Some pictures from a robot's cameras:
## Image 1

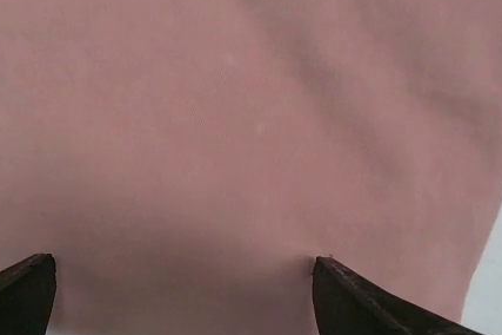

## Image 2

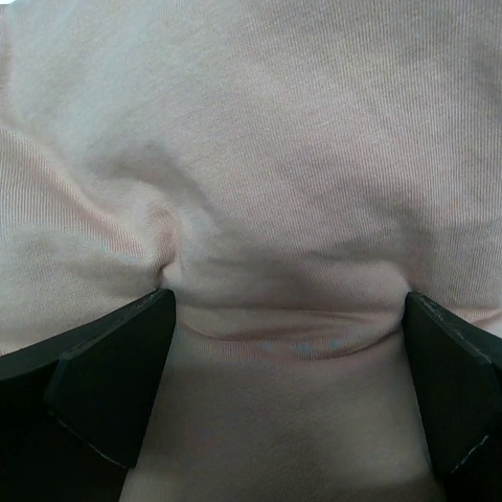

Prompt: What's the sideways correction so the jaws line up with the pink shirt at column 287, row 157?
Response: 0.1 cm right

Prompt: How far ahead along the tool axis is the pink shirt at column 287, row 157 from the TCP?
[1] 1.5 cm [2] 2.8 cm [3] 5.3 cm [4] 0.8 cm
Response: 2

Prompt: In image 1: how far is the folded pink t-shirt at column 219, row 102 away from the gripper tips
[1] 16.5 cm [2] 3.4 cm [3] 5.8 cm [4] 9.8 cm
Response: 3

